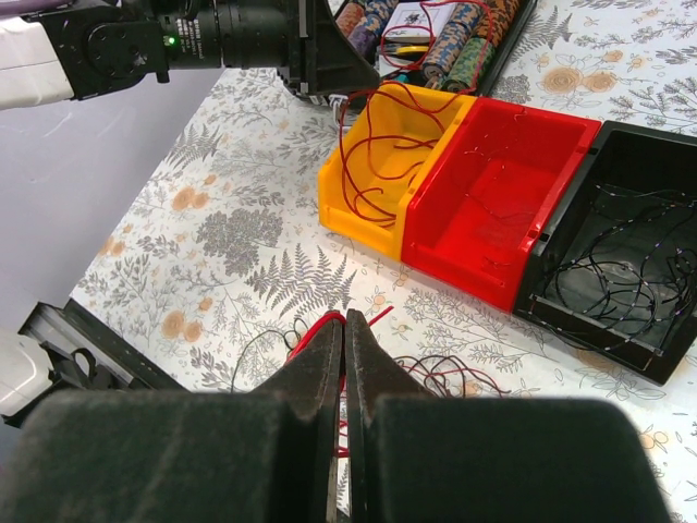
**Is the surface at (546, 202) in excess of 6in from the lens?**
Yes

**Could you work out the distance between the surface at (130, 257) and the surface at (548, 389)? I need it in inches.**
24.5

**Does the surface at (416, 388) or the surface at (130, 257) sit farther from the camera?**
surface at (130, 257)

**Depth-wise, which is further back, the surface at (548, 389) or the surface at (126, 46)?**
surface at (548, 389)

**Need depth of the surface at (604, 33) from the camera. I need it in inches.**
19.6

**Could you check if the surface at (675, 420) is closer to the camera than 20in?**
Yes

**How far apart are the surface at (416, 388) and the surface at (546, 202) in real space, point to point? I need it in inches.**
12.7

